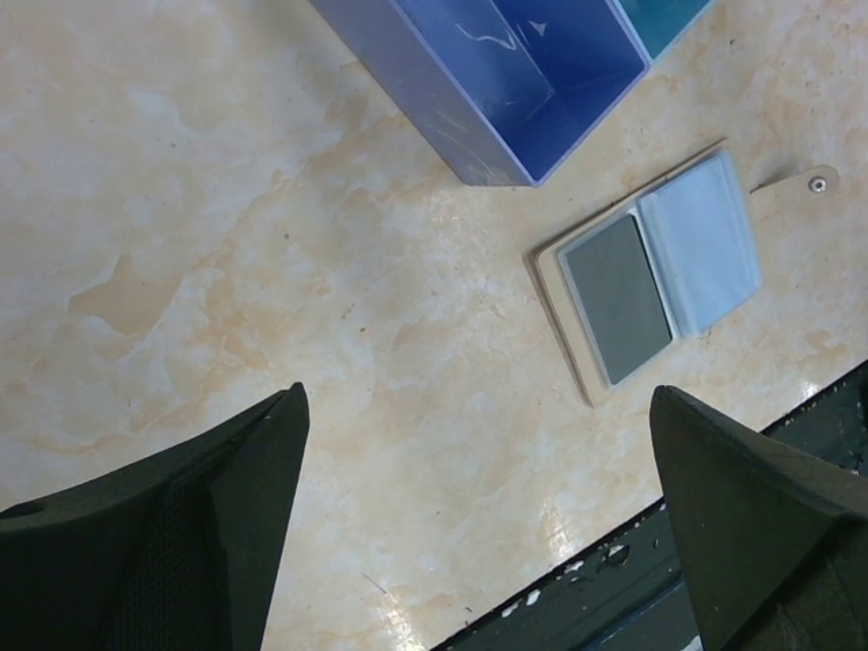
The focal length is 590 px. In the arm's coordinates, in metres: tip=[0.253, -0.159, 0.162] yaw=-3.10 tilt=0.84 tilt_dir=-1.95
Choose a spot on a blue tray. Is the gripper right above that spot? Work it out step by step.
Blue tray: pixel (505, 73)
Where the gripper would land: (350, 330)
Gap right in the image ≈ 0.077 m
Gap up in the image ≈ 0.126 m
Image right, in the arm's axes = (cos(yaw), sin(yaw)) = (cos(-3.10), sin(-3.10)) = (-0.999, -0.042)
Image up, in the arm's axes = (-sin(yaw), cos(yaw)) = (0.042, -0.999)
Move = gap right * image right + gap up * image up = 0.077 * (-0.999, -0.042) + 0.126 * (0.042, -0.999) = (-0.072, -0.129) m
Target = tip + move = (0.253, -0.159) + (-0.072, -0.129) = (0.181, -0.288) m
Length of the move = sqrt((-0.072)^2 + (-0.129)^2) = 0.148 m
Lined up (within 0.02 m)? 0.148 >= 0.02, so no
